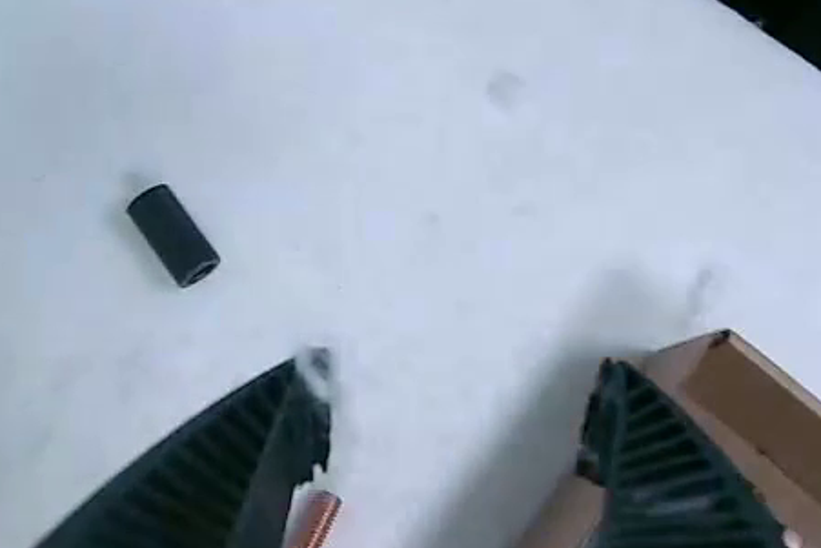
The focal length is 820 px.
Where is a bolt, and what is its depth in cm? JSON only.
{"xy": [308, 534], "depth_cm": 26.0}
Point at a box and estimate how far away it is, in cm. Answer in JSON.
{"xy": [774, 468], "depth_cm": 28.1}
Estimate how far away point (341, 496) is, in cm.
26.9
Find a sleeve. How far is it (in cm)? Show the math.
Location: (170, 235)
Opposite edges: (142, 193), (203, 277)
Span in pixels = √((203 − 142)² + (277 − 193)²) = 104 px
Real span ≈ 3.5 cm
Distance from the camera = focal length × real span ÷ span in pixels = 820 × 3.5 ÷ 104 = 27.6 cm
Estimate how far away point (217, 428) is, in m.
0.109
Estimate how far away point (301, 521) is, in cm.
26.1
